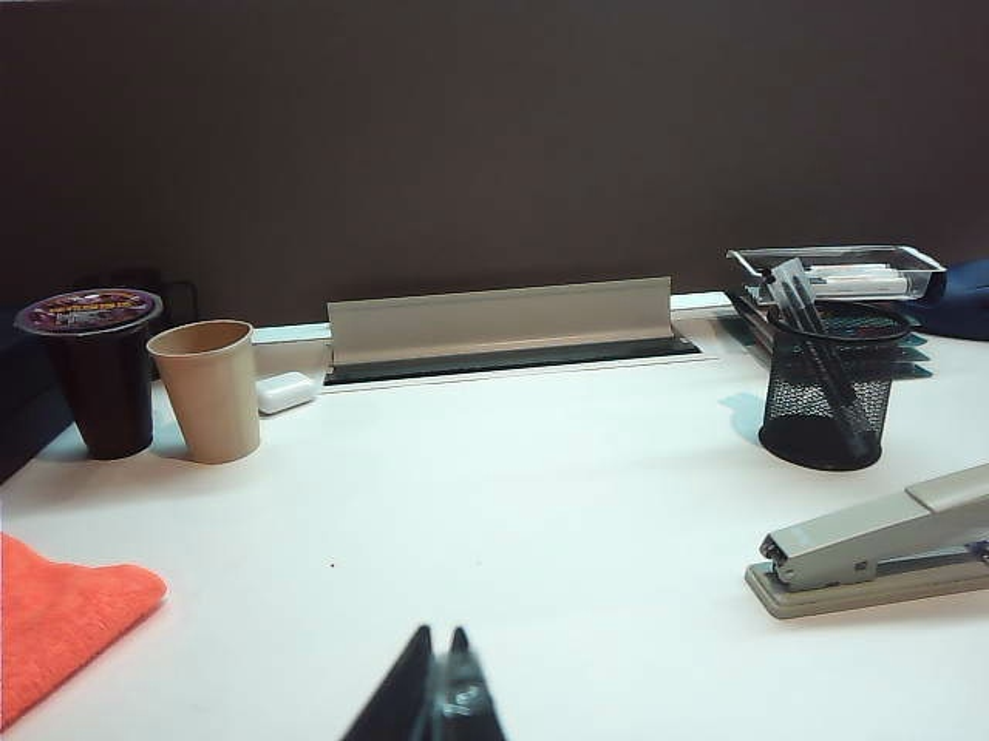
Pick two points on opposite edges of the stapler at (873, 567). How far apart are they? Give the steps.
Actual size ≈ 5.2 cm
Edge pixels: (863, 502), (879, 604)
Size in the image = √((879 - 863)² + (604 - 502)²) = 103 px
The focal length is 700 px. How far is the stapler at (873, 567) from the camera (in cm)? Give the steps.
Depth = focal length · actual size / size in the image = 700 · 5.2 / 103 = 35.3 cm
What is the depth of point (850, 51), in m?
0.729
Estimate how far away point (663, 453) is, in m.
0.522
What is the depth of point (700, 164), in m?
0.753
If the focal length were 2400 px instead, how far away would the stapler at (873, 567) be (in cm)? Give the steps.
Depth = focal length · actual size / size in the image = 2400 · 5.2 / 103 = 121.2 cm
